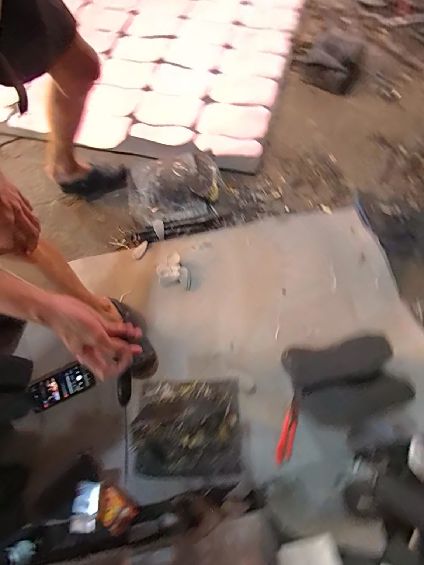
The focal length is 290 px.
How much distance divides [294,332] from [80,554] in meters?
0.730

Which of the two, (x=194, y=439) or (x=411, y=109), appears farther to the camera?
(x=411, y=109)

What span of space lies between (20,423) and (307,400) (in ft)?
2.534

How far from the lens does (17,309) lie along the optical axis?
1.304 ft

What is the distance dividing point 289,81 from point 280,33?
0.345 m

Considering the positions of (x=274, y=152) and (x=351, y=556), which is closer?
(x=351, y=556)

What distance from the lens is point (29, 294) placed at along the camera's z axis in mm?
409

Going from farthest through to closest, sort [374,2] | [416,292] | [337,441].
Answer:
[374,2] > [416,292] > [337,441]

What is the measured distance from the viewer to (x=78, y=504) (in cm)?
67.6

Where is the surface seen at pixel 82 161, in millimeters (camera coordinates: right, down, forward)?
(-490, -458, 1078)

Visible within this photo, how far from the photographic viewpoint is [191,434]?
0.609 meters

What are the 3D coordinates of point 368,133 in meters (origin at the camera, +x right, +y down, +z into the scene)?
(0.638, -0.605, 1.159)

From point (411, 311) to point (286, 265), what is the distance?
396 millimetres

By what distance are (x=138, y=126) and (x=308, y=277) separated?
937 mm

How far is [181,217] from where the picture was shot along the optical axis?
97.3 centimetres

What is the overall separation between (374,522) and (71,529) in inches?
26.91

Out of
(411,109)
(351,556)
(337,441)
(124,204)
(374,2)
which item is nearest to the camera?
(351,556)

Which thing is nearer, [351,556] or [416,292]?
[351,556]

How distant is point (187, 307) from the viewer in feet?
2.972

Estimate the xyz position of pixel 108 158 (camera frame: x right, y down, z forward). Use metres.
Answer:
(-0.396, -0.476, 1.091)

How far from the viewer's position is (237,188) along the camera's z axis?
1059mm

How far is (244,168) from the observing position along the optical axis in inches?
43.16

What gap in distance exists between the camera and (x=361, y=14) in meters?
1.475
